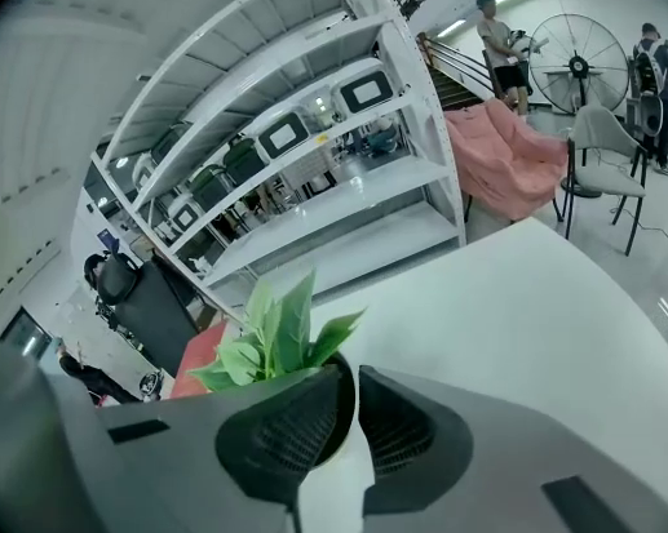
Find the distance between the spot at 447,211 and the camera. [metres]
approx. 1.275 metres
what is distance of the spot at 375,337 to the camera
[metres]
approx. 0.258 metres
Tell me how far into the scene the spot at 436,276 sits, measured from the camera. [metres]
approx. 0.277 metres
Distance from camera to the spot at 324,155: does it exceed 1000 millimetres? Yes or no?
yes
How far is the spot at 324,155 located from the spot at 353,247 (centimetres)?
approx. 153.0 centimetres
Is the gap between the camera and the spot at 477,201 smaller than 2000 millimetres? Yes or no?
yes
